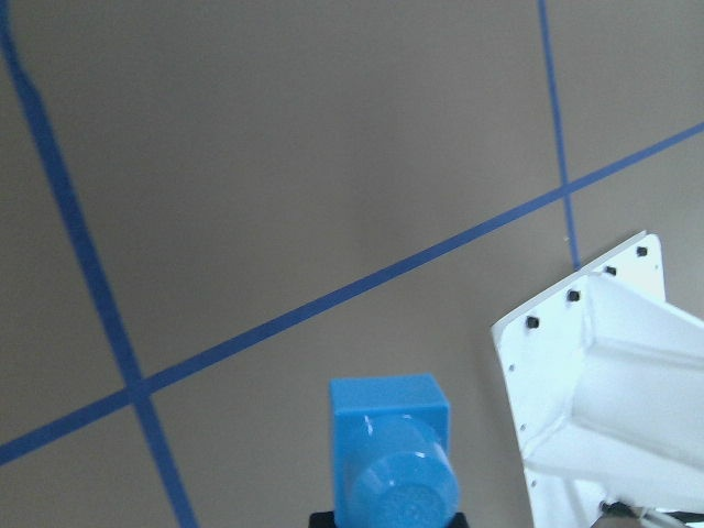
**Question:** Which object, pixel (175, 284) or pixel (333, 353), has more distance to the camera?
**Answer:** pixel (333, 353)

**Question:** Please estimate how far pixel (229, 364) lies from pixel (175, 284). Give it in mm. Digits only.
**Answer:** 60

**Question:** depth of pixel (147, 329)
Give it in mm. Digits only.
**Answer:** 288

**Question:** Along the viewing direction, how far away is pixel (391, 127) (mm)? Digits only.
**Answer:** 367

**Question:** Estimate, in the real 3D scene, the distance from pixel (333, 353) to pixel (34, 97). Give it in mm. Digits only.
**Answer:** 229

